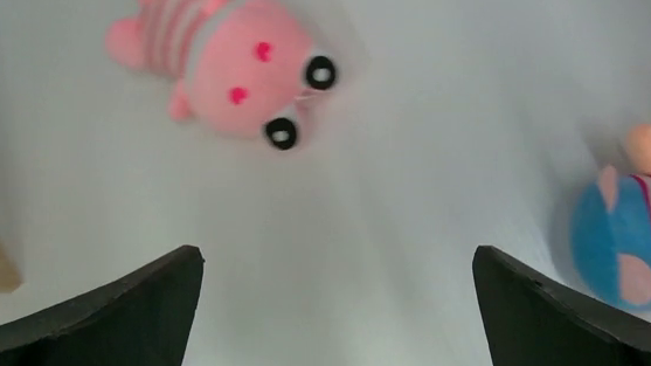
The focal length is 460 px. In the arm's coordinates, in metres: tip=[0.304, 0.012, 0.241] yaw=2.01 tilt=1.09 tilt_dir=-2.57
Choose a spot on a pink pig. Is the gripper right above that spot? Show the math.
Pink pig: pixel (246, 67)
Going straight down, the gripper lands at: (404, 271)
Offset right in the picture ≈ -0.107 m
Offset up in the picture ≈ 0.148 m
Picture right, in the arm's axes = (cos(yaw), sin(yaw)) = (cos(2.01), sin(2.01)) = (-0.425, 0.905)
Picture up, in the arm's axes = (-sin(yaw), cos(yaw)) = (-0.905, -0.425)
Move = offset right * picture right + offset up * picture up = -0.107 * (-0.425, 0.905) + 0.148 * (-0.905, -0.425) = (-0.088, -0.160) m
Target = tip + move = (0.304, 0.012) + (-0.088, -0.160) = (0.216, -0.148) m
Length of the move = sqrt((-0.088)^2 + (-0.160)^2) = 0.183 m
Lined up (within 0.02 m)? 0.183 >= 0.02, so no
